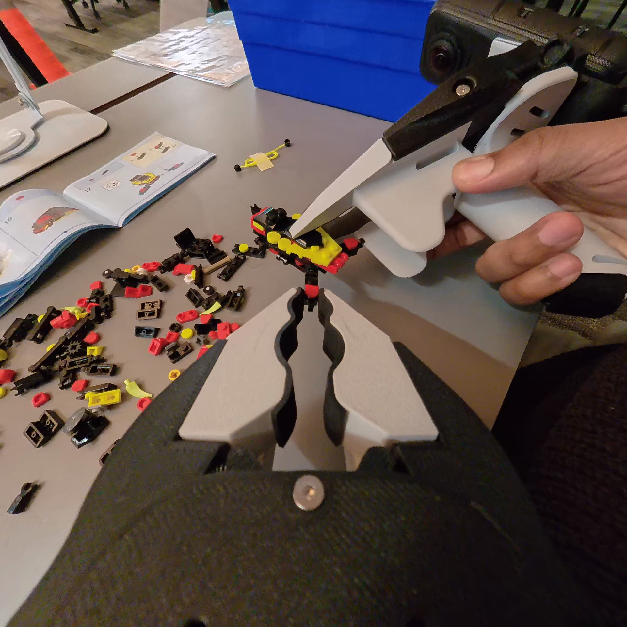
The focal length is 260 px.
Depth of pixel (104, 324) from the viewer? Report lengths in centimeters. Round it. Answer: 20 centimeters.
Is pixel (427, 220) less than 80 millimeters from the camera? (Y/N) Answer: N.
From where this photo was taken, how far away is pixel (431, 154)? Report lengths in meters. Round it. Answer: 0.13 meters, roughly.
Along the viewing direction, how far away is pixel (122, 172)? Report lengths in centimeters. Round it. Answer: Looks like 30 centimeters.
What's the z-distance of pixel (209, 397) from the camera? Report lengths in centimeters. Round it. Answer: Pixel (209, 397) sits about 7 centimeters away.
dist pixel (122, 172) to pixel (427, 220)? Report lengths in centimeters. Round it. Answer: Close to 34 centimeters.
